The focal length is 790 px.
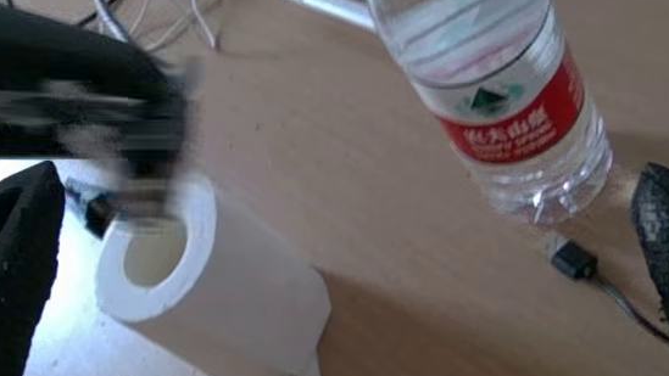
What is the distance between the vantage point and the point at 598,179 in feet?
1.21

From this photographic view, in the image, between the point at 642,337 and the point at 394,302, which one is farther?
the point at 394,302

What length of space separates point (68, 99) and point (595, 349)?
0.847 feet

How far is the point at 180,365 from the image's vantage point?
0.45 meters

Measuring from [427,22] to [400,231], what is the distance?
160mm

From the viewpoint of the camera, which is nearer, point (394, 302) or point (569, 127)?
point (569, 127)

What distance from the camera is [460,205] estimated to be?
16.48 inches

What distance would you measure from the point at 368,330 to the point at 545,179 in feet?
0.39

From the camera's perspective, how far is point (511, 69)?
30.3 centimetres

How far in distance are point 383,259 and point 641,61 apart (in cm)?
16.7

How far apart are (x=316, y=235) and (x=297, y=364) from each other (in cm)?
8.2

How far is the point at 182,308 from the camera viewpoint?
35.0 centimetres

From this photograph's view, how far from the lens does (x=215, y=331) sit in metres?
0.37

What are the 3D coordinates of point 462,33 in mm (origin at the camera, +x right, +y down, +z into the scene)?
(46, -56, 291)

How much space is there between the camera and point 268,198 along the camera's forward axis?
49.0 cm

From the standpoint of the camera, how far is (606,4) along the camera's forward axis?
448 millimetres

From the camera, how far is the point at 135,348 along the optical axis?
0.48 m

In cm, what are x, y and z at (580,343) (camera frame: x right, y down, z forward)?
(10.6, 6.8, 34.8)

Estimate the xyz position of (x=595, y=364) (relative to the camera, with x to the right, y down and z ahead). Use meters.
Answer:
(0.110, 0.075, 0.340)

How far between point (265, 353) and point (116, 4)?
0.44 m
